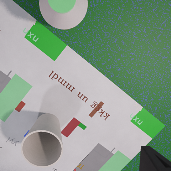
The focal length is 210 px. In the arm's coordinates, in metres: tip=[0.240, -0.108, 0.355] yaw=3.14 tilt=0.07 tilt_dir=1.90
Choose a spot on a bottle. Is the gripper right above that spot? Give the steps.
Bottle: at (63, 8)
Going straight down, the gripper lands at: (66, 66)
Offset right in the image ≈ 0.000 m
Offset up in the image ≈ 0.094 m
Image right, in the arm's axes = (cos(yaw), sin(yaw)) = (cos(3.14), sin(3.14)) = (-1.000, 0.002)
Image up, in the arm's axes = (-sin(yaw), cos(yaw)) = (-0.002, -1.000)
Move = offset right × image right + offset up × image up = 0.000 × (-1.000, 0.002) + 0.094 × (-0.002, -1.000) = (0.000, -0.094) m
Target = tip + move = (0.240, -0.108) + (0.000, -0.094) = (0.240, -0.202) m
Distance to move = √(0.000² + (-0.094)²) = 0.094 m
Lined up (within 0.02 m)? 0.094 ≥ 0.02, so no
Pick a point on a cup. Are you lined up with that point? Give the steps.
Cup: at (43, 143)
Going straight down, the gripper lands at: (66, 66)
Offset right in the image ≈ -0.048 m
Offset up in the image ≈ -0.153 m
Image right, in the arm's axes = (cos(yaw), sin(yaw)) = (cos(3.14), sin(3.14)) = (-1.000, 0.002)
Image up, in the arm's axes = (-sin(yaw), cos(yaw)) = (-0.002, -1.000)
Move = offset right × image right + offset up × image up = -0.048 × (-1.000, 0.002) + (-0.153) × (-0.002, -1.000) = (0.048, 0.153) m
Target = tip + move = (0.240, -0.108) + (0.048, 0.153) = (0.288, 0.045) m
Distance to move = √(0.048² + 0.153²) = 0.160 m
Lined up (within 0.02 m)? 0.160 ≥ 0.02, so no
